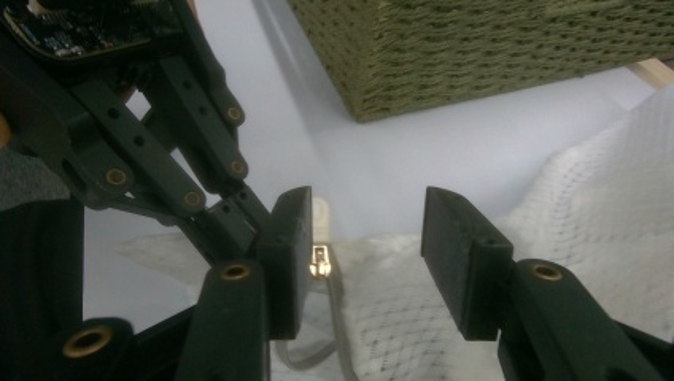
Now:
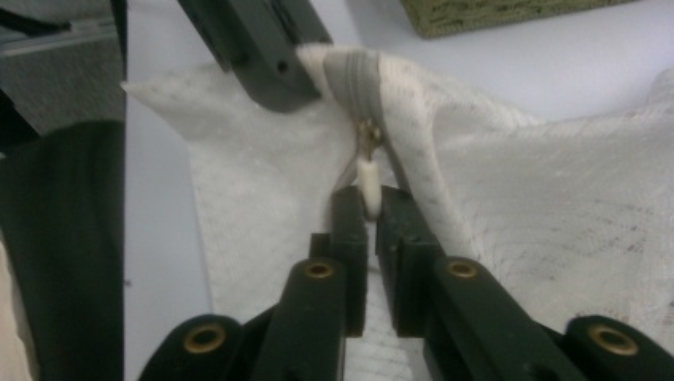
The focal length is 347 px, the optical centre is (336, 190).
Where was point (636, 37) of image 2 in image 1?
[523, 118]
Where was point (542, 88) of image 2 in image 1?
[457, 161]
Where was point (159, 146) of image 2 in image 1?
[118, 231]
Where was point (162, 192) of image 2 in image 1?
[121, 276]
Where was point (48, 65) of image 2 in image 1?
out of view
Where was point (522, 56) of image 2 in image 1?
[439, 135]
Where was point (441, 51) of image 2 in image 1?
[373, 133]
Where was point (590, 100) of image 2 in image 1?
[495, 170]
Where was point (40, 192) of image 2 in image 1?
out of view
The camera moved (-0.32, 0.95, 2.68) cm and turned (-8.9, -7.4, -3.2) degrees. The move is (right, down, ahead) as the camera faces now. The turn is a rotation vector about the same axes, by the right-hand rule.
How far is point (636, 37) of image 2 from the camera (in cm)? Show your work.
Match in image 1: (523, 118)
Lens distortion: small
Without the rotation = (523, 118) rotated by (8.9, 7.4, 3.2) degrees = (602, 64)
Disparity in x = 602 - 636 = -34 px
Pixels from centre = 602 - 336 = 266 px
Depth = (focal length · move right - pixels from centre · move ahead) / disparity = (347 · (-0.32) - 266 · 2.68) / (-34) = (-111.04 - 712.88) / (-34) = -823.92 / (-34) = 24.2 cm
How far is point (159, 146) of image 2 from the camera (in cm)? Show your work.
Match in image 1: (118, 231)
Lens distortion: small
Without the rotation = (118, 231) rotated by (8.9, 7.4, 3.2) degrees = (176, 166)
Disparity in y = 166 - 146 = 20 px
Pixels from centre = 166 - 190 = -24 px
Depth = (focal length · move down - pixels from centre · move ahead) / disparity = (347 · 0.95 - (-24) · 2.68) / 20 = (329.65 - (-64.32)) / 20 = 393.97 / 20 = 19.7 cm
